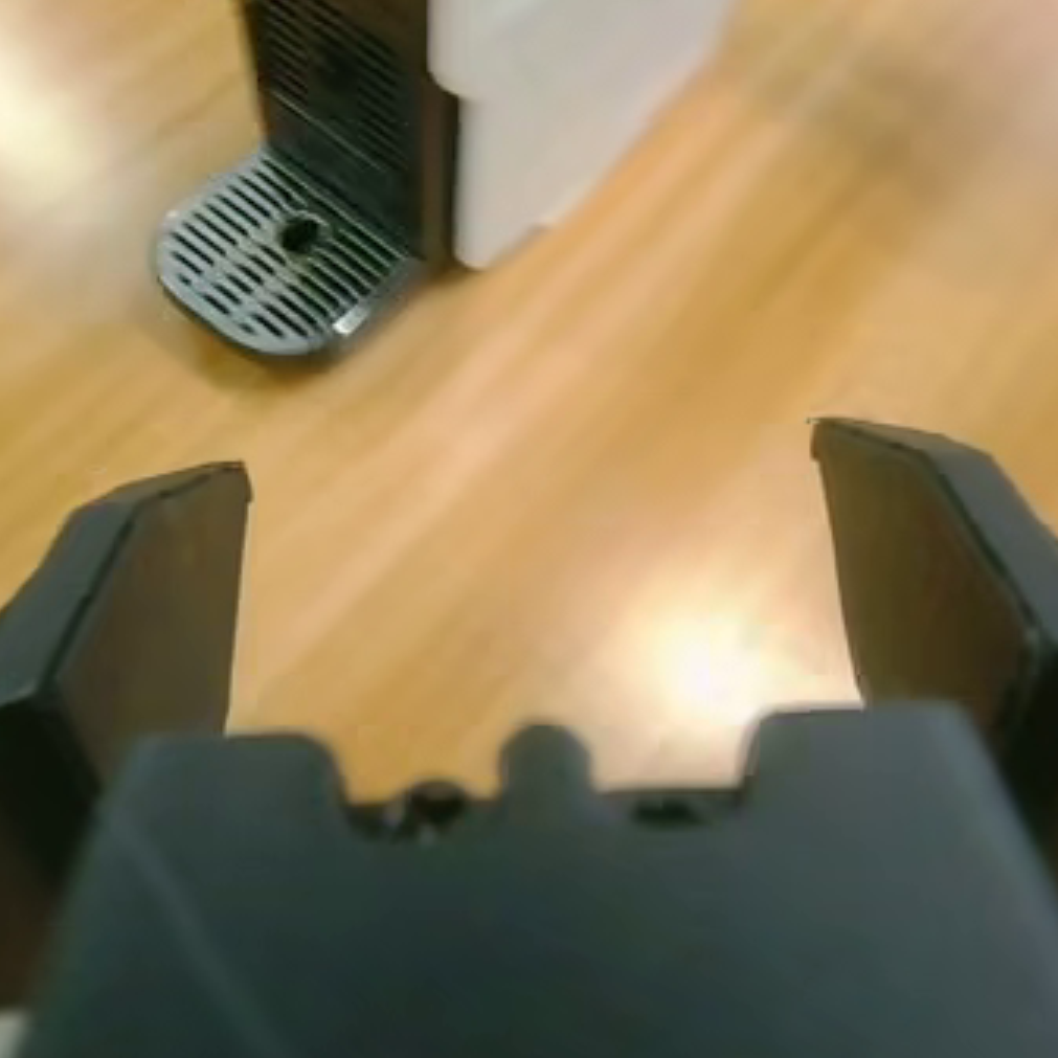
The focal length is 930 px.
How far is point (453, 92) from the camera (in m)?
0.286
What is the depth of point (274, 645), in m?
0.320
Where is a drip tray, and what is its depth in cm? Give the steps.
Position in the image: (268, 262)
Edges: (192, 201), (362, 331)
Size in the image = sqrt((362 - 192)^2 + (331 - 201)^2) = 214 px
True size: about 8.4 cm
Distance = focal length * true size / size in the image = 930 * 8.4 / 214 = 36.5 cm
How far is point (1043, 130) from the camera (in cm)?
45.3
